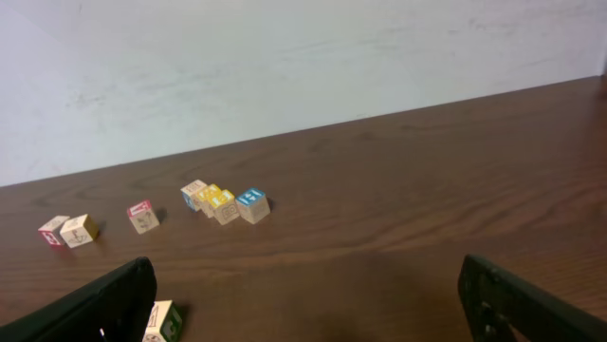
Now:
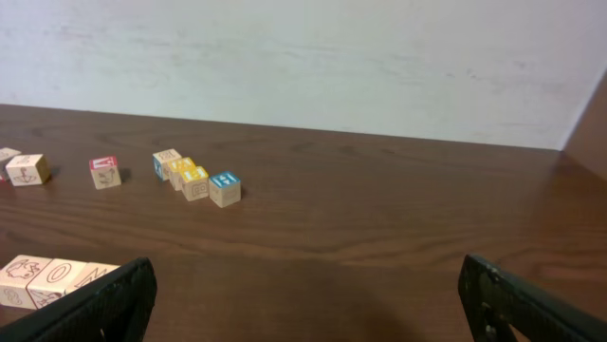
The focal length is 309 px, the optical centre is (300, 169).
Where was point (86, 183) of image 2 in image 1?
[129, 231]
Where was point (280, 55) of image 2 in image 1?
[276, 63]
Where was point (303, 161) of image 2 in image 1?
[324, 159]
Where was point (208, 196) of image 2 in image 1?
[239, 215]
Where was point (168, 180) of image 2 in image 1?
[200, 210]
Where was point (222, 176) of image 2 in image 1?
[247, 193]
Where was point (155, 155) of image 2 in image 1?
[182, 189]
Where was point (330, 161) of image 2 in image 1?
[350, 152]
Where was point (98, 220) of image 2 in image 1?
hidden
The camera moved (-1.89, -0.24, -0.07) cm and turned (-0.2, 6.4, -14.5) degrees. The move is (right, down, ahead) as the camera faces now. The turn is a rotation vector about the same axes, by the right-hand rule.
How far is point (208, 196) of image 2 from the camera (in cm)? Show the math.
Match in image 1: (239, 215)
Lens distortion: small
Without the rotation = (239, 215) rotated by (0.2, -6.4, 14.5) degrees = (193, 194)
Disparity in x = 193 - 208 = -15 px
Pixels from centre = 193 - 300 = -107 px
Depth = (focal length * move right - pixels from centre * move ahead) / disparity = (309 * (-1.89) - (-107) * (-0.07)) / (-15) = (-584.01 - 7.49) / (-15) = -591.5 / (-15) = 39.4 cm
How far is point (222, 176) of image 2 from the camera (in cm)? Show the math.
Match in image 1: (247, 193)
Lens distortion: small
Without the rotation = (247, 193) rotated by (0.2, -6.4, 14.5) degrees = (207, 174)
Disparity in x = 207 - 222 = -15 px
Pixels from centre = 207 - 300 = -93 px
Depth = (focal length * move right - pixels from centre * move ahead) / disparity = (309 * (-1.89) - (-93) * (-0.07)) / (-15) = (-584.01 - 6.51) / (-15) = -590.52 / (-15) = 39.4 cm
